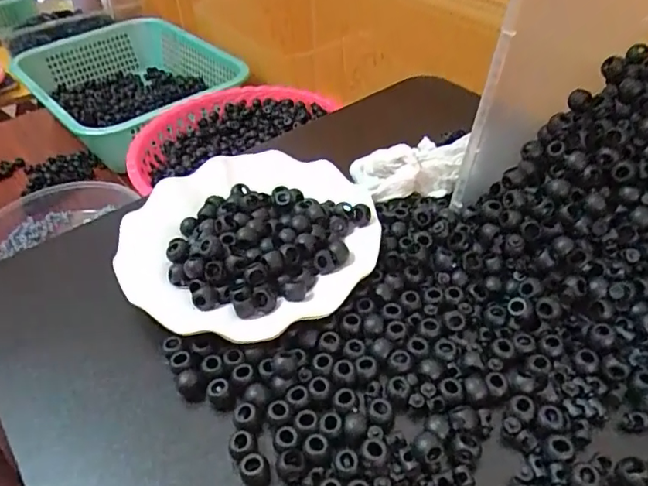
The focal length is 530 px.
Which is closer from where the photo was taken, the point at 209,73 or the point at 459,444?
the point at 459,444

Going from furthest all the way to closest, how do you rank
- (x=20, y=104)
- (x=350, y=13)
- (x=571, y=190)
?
(x=20, y=104)
(x=350, y=13)
(x=571, y=190)

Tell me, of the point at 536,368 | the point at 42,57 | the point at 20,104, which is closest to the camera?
the point at 536,368

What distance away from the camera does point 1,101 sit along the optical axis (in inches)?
48.92

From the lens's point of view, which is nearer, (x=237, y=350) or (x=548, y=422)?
(x=548, y=422)

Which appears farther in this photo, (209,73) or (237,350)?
(209,73)

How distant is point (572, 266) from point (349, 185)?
6.79 inches

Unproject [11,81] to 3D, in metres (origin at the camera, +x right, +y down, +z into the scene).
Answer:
(-0.714, -0.369, 1.213)

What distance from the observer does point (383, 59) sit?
103.4 cm

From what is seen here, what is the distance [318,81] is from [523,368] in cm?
84.9

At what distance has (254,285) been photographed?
0.338 m

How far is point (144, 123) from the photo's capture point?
783mm

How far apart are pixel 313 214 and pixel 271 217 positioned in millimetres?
31

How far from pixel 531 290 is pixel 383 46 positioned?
0.778 meters

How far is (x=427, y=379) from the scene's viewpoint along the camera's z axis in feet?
0.987

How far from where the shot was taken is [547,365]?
303mm

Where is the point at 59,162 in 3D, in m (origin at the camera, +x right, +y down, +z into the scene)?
(-0.446, -0.136, 0.894)

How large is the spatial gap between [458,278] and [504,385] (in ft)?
0.261

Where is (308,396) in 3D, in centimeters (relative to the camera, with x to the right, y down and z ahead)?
(-0.9, 8.6, 29.6)

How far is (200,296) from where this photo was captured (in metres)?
0.339

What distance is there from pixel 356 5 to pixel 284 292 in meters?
0.642

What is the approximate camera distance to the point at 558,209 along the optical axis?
0.345m

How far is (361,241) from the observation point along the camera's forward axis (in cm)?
37.4
